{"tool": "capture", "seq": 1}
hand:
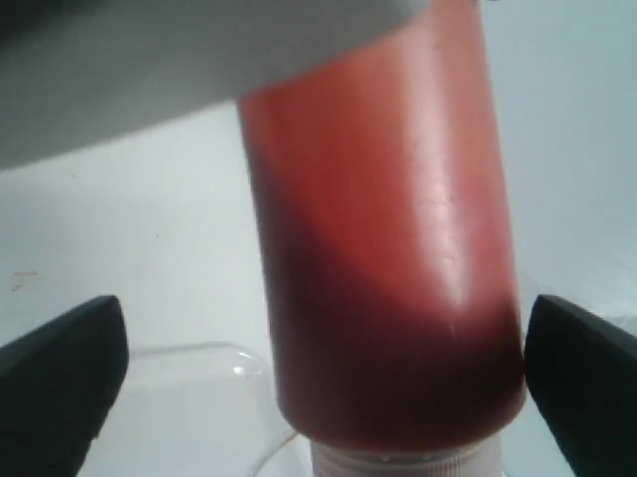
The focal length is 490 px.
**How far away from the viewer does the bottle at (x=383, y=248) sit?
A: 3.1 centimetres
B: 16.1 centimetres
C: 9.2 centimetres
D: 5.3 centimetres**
C

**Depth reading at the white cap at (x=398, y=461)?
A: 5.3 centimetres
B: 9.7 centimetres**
B

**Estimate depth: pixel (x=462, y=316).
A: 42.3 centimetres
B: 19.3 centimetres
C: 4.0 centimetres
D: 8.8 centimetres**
D

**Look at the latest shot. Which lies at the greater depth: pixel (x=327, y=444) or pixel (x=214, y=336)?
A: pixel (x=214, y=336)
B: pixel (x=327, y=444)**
A

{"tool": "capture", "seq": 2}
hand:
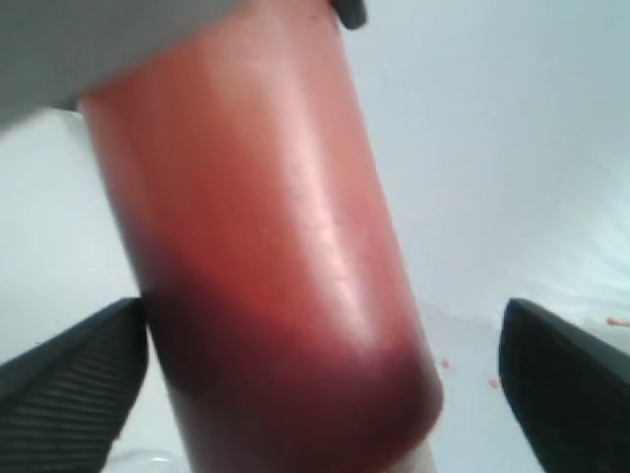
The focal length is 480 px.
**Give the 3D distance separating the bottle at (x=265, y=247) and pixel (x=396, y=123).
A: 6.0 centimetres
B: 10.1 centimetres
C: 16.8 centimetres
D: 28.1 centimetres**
D

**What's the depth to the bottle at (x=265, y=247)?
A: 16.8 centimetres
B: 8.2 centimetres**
B

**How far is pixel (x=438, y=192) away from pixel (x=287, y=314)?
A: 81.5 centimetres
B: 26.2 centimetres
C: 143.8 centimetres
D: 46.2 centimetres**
B

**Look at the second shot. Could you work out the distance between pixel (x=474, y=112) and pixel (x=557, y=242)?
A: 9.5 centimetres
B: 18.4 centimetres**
A

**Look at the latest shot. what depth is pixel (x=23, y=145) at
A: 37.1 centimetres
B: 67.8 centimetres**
A

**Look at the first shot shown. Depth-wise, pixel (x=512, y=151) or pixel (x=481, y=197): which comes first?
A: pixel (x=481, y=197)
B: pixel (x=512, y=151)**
A

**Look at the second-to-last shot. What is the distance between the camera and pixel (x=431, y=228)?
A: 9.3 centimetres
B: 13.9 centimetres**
A

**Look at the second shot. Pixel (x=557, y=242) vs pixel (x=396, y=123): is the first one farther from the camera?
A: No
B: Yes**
A

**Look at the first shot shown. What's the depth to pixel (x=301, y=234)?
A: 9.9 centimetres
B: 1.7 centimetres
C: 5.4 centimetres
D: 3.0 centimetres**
A

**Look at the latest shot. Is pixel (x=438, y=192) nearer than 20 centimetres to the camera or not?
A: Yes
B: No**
B

